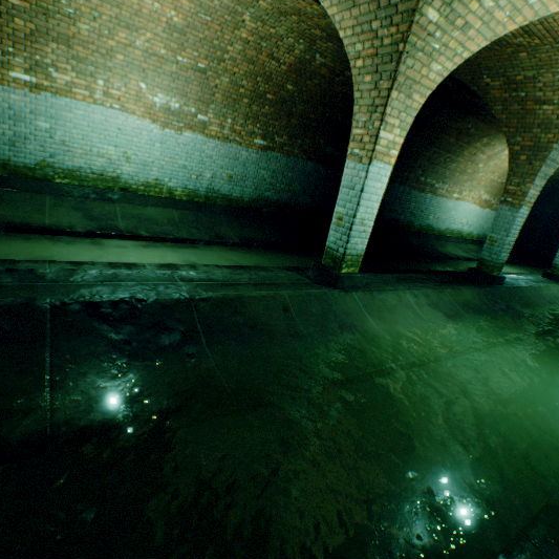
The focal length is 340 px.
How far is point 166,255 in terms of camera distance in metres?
6.25

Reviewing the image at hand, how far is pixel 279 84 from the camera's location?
26.5 feet

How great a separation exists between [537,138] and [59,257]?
9.20 meters

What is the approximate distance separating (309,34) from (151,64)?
335cm

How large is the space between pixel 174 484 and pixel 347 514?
1118mm

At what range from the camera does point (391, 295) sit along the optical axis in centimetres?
548

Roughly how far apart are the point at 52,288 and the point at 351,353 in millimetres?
3149

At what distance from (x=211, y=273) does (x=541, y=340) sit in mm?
6326

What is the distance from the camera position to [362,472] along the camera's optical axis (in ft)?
8.35

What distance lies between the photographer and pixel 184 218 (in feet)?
26.5

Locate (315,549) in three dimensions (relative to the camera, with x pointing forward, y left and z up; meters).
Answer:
(1.96, -0.20, -1.53)

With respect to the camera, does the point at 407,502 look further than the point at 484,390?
No

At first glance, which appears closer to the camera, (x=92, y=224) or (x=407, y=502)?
(x=407, y=502)

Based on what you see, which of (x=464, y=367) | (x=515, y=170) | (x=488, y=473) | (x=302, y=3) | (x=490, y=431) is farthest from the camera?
(x=515, y=170)

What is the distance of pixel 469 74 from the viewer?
272 inches

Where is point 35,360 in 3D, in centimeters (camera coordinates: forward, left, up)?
(256, 184, -60)

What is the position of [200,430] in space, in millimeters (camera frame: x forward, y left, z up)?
(2581, 596, -1136)

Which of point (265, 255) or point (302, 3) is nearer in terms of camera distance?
point (302, 3)

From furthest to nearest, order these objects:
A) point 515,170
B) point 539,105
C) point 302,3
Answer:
point 515,170 → point 539,105 → point 302,3

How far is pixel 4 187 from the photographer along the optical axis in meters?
6.35

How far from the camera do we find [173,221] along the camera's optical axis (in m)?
7.82

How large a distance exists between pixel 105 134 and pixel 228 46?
319 cm

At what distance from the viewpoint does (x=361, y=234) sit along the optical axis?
16.2 feet
